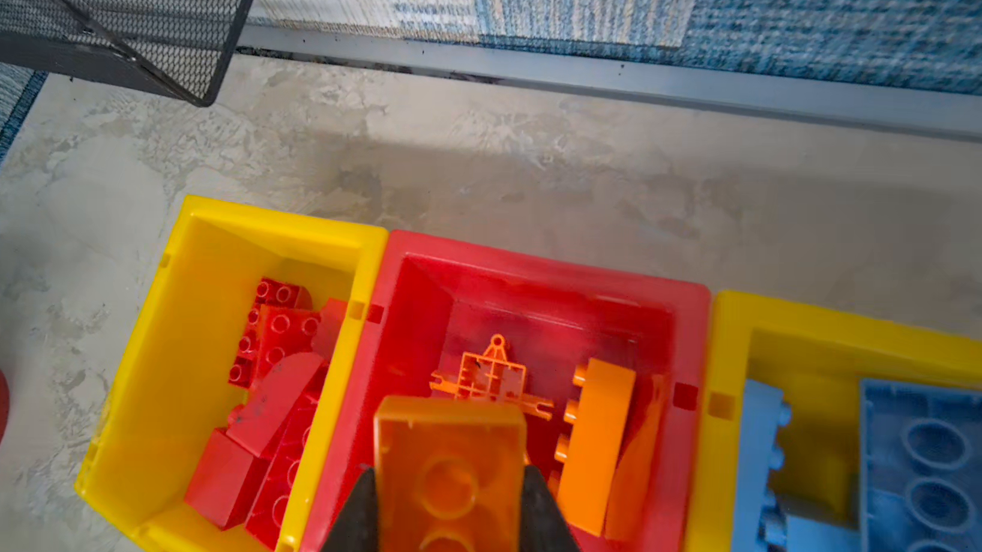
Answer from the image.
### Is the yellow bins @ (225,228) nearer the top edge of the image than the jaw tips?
yes

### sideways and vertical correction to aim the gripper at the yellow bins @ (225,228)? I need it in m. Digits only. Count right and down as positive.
[-0.12, -0.01]

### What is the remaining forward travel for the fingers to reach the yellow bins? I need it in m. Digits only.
0.14

